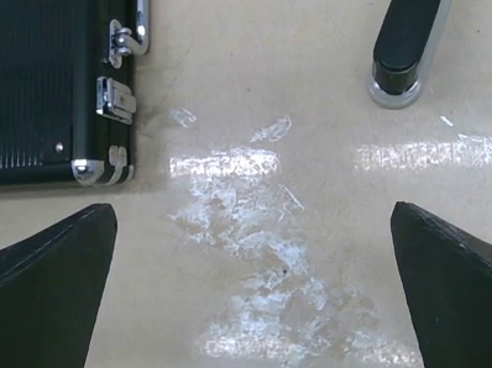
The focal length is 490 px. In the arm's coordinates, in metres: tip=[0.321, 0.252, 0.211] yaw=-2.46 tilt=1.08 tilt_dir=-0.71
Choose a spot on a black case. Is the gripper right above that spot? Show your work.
Black case: pixel (16, 1)
Spot straight below the gripper: (347, 231)
Error right in the image: about -0.224 m
Error up in the image: about 0.167 m
Image right, in the arm's axes = (cos(yaw), sin(yaw)) = (cos(-2.46), sin(-2.46)) = (-0.777, -0.630)
Image up, in the arm's axes = (-sin(yaw), cos(yaw)) = (0.630, -0.777)
Move = error right * image right + error up * image up = -0.224 * (-0.777, -0.630) + 0.167 * (0.630, -0.777) = (0.279, 0.011) m
Target = tip + move = (0.321, 0.252) + (0.279, 0.011) = (0.600, 0.263) m
Distance to move = sqrt(0.279^2 + 0.011^2) = 0.279 m
Lined up (within 0.02 m)? 0.279 >= 0.02, so no
